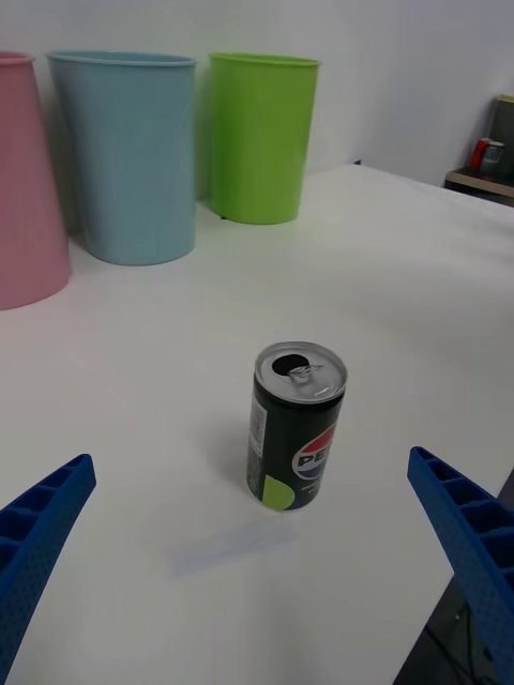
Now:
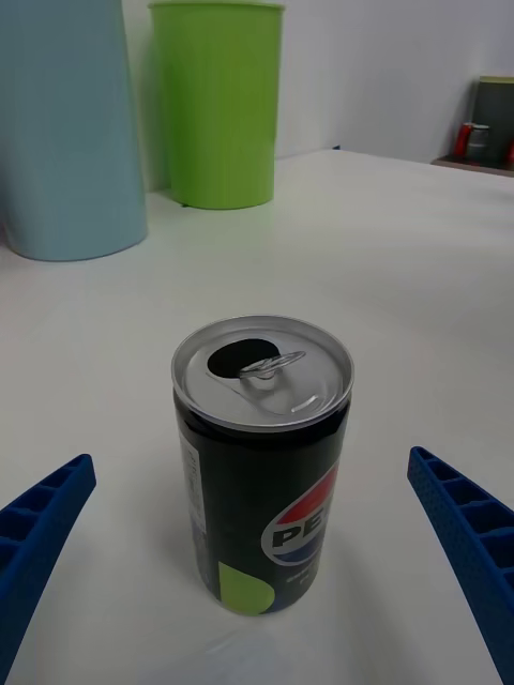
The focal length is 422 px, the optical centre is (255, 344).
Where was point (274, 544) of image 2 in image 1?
[299, 464]
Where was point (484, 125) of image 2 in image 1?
[499, 143]
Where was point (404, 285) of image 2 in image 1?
[398, 305]
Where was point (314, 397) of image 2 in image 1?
[326, 388]
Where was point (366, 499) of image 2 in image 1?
[352, 454]
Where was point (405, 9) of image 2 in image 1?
[431, 38]
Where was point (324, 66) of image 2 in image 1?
[352, 92]
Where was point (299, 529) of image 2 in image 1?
[312, 457]
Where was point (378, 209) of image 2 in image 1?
[387, 232]
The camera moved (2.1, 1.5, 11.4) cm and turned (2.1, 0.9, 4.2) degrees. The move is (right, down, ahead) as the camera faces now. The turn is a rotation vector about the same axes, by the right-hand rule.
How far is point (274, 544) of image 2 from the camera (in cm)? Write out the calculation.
Same point in image 1: (299, 464)
Lens distortion: small
With the camera's turn undone = (299, 464) rotated by (-2.1, -0.9, -4.2) degrees = (302, 477)
Disparity in y = 477 - 544 = -67 px
Pixels from centre = 477 - 344 = 133 px
Depth = (focal length · move down - pixels from centre · move ahead) / disparity = (422 · 1.5 - 133 · 11.4) / (-67) = (633 - 1516.2) / (-67) = -883.2 / (-67) = 13.2 cm
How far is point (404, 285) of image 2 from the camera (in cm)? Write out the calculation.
Same point in image 1: (398, 305)
Lens distortion: small
With the camera's turn undone = (398, 305) rotated by (-2.1, -0.9, -4.2) degrees = (388, 311)
Disparity in y = 311 - 285 = 26 px
Pixels from centre = 311 - 344 = -33 px
Depth = (focal length · move down - pixels from centre · move ahead) / disparity = (422 · 1.5 - (-33) · 11.4) / 26 = (633 - (-376.2)) / 26 = 1009.2 / 26 = 38.8 cm
